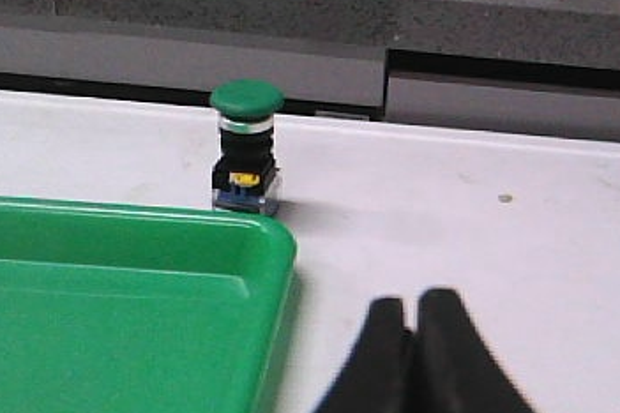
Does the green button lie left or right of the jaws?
Looks like left.
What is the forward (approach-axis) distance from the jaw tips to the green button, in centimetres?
34.5 centimeters or so.
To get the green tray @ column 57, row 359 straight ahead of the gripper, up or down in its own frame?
Move down.
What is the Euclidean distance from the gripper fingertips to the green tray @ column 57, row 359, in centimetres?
32.1 centimeters from the fingertips.
